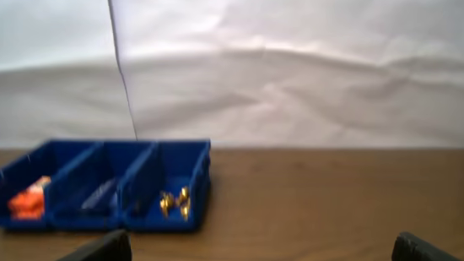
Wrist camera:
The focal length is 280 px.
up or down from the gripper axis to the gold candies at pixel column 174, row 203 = Down.
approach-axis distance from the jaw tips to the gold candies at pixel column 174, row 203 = 28.3 cm.
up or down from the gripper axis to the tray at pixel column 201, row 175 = Down.
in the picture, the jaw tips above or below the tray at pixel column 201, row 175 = Below.
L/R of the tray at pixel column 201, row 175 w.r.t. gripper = Left.
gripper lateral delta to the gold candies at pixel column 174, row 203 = Left by 15.4 cm.
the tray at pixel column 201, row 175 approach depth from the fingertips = 27.6 cm.
